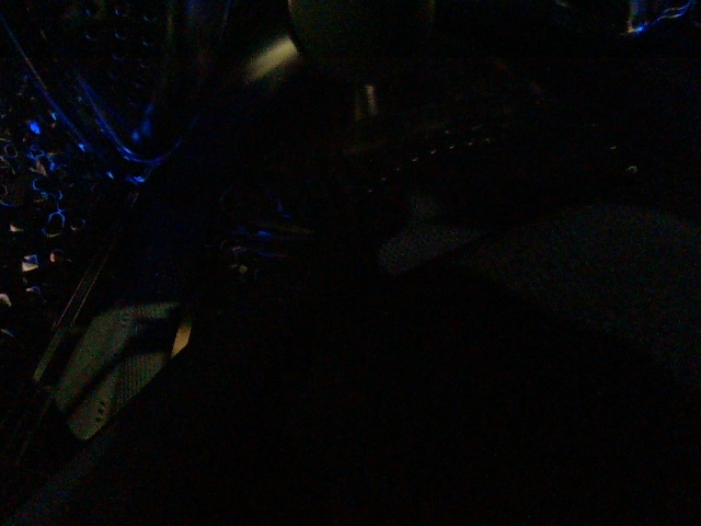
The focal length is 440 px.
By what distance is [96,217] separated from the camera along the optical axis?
0.339 m

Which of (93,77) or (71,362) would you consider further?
(93,77)

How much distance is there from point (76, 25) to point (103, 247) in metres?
0.162

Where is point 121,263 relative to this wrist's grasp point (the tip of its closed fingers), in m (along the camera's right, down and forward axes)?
(-0.183, -0.023, 0.226)

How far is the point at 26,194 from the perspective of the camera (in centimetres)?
29.3

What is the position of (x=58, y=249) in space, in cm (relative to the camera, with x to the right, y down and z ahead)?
(-20.2, -1.4, 30.0)

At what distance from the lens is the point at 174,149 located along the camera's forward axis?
377 mm

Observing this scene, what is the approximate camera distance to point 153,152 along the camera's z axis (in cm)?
38.0

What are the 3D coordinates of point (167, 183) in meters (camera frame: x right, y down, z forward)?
(-0.166, -0.078, 0.394)

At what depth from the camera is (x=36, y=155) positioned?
308 millimetres

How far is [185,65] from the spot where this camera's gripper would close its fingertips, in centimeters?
31.9

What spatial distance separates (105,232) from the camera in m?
0.339

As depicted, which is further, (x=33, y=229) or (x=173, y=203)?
(x=173, y=203)

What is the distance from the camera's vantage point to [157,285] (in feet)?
1.042

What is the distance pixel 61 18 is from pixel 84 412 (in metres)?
0.278

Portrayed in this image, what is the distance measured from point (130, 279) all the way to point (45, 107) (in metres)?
0.147

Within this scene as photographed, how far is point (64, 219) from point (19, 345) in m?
0.100

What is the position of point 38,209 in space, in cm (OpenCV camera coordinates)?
(-21.4, -4.1, 29.7)

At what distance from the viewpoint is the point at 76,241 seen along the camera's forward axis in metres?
0.313

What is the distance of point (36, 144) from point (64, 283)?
0.347 feet

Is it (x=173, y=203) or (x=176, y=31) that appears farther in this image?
(x=173, y=203)

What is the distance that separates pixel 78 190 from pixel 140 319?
0.408 feet

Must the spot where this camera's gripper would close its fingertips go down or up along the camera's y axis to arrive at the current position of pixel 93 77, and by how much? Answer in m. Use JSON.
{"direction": "up", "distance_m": 0.169}

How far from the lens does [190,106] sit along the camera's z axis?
0.353 meters
